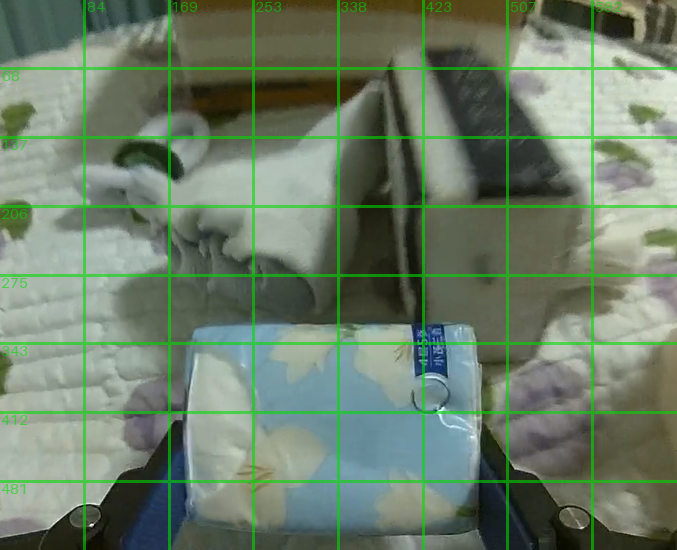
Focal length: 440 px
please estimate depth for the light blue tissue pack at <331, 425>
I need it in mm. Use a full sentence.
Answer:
From the lens, the light blue tissue pack at <331, 425> is about 97 mm away.
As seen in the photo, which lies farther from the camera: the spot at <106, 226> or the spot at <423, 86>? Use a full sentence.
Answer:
When the spot at <106, 226> and the spot at <423, 86> are compared by camera distance, the farther is the spot at <106, 226>.
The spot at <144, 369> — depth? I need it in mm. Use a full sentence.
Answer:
From where the picture was taken, the spot at <144, 369> is about 158 mm away.
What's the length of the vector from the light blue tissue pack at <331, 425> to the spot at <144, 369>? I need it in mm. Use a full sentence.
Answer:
Going straight from the light blue tissue pack at <331, 425> to the spot at <144, 369> covers 96 mm.
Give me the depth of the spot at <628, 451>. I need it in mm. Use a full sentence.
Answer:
The range from the camera to the spot at <628, 451> is 131 mm.
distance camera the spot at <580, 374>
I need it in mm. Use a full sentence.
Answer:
The distance between the camera and the spot at <580, 374> comes out to 151 mm.
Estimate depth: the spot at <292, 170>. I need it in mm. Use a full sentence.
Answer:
The spot at <292, 170> has a depth from the camera of 156 mm.
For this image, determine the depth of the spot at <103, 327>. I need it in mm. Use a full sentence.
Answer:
The spot at <103, 327> lies at roughly 167 mm from the camera.
